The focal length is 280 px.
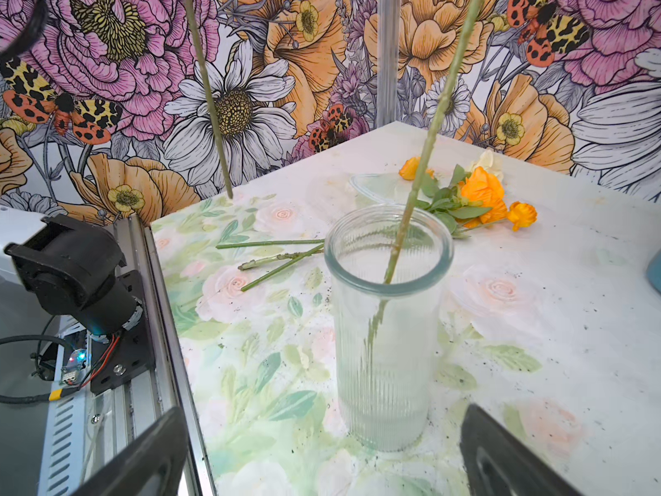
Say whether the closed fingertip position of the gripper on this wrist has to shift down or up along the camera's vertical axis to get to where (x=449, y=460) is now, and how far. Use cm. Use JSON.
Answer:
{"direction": "down", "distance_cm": 12.1}

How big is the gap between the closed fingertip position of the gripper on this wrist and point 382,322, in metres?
0.064

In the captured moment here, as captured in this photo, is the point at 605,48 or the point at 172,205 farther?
the point at 172,205

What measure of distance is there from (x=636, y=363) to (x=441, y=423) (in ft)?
0.684

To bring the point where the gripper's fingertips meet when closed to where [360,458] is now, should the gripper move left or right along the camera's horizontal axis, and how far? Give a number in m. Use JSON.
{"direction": "right", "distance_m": 0.031}

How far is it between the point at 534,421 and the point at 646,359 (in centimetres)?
14.1

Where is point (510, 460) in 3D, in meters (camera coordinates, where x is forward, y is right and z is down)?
(0.067, 0.044, 0.049)

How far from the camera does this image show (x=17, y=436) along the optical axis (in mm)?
289

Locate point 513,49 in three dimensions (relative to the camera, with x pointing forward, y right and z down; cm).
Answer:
(55.8, 34.8, -35.2)

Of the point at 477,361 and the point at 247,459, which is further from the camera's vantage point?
the point at 477,361

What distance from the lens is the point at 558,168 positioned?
1.858ft

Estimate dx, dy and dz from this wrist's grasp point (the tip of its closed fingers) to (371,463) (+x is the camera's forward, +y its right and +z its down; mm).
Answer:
(152, 41, 128)

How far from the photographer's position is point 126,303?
0.366m

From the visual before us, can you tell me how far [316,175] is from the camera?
0.651 meters

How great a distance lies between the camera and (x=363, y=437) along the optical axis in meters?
0.246

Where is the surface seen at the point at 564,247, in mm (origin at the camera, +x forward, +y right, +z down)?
(406, 334, 1)

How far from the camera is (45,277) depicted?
0.271 meters

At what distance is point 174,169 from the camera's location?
62.4cm

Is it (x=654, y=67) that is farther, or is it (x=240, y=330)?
(x=654, y=67)

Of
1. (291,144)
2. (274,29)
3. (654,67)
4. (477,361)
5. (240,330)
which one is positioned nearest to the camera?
(477,361)

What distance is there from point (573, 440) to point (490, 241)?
254 mm

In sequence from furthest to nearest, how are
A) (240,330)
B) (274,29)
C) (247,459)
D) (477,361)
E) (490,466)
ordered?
(274,29) > (240,330) > (477,361) > (247,459) > (490,466)

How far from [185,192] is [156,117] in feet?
0.514

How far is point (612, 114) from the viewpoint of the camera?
1.565ft

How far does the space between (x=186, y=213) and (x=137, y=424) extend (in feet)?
1.331

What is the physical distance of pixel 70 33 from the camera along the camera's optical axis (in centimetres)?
45.2

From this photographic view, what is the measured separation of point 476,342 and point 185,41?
26.79 inches
